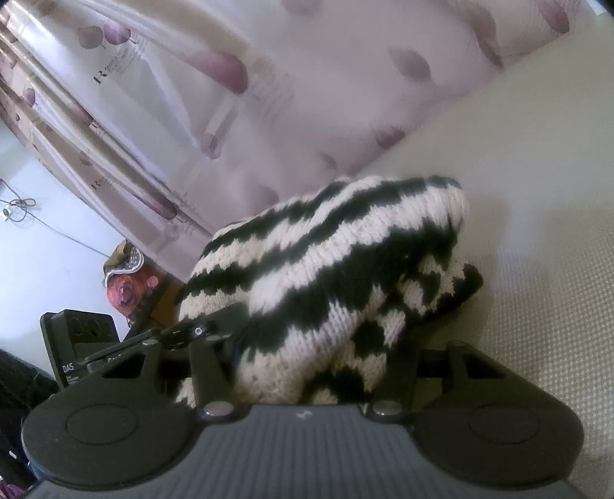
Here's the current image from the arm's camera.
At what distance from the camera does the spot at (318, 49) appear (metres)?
around 0.426 metres
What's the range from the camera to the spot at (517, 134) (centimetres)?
around 21.6 centimetres
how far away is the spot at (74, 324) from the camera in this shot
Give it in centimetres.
around 19.2 centimetres
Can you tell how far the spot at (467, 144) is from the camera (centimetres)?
around 29.4 centimetres
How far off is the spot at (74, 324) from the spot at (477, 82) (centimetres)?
around 64.8 centimetres
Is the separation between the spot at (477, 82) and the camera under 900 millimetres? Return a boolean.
true
